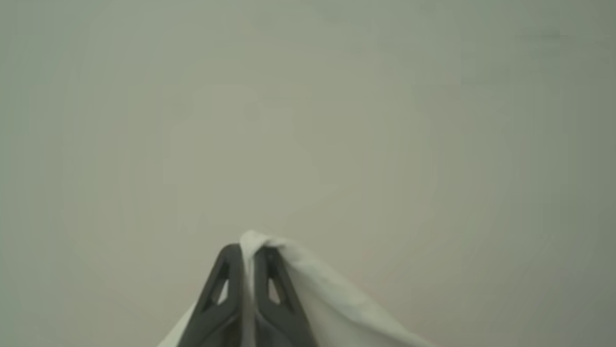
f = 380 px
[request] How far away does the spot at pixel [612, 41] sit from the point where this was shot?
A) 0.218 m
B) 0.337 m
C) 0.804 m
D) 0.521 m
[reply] B) 0.337 m
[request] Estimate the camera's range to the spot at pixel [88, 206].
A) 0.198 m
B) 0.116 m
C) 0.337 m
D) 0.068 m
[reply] C) 0.337 m
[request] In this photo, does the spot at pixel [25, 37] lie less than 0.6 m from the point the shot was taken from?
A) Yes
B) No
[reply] A) Yes
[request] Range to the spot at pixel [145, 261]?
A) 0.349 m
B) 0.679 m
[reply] A) 0.349 m
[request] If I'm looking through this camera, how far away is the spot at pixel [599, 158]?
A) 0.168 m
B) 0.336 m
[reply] B) 0.336 m
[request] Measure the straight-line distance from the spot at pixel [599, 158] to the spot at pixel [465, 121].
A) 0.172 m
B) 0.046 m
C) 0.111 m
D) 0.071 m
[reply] C) 0.111 m
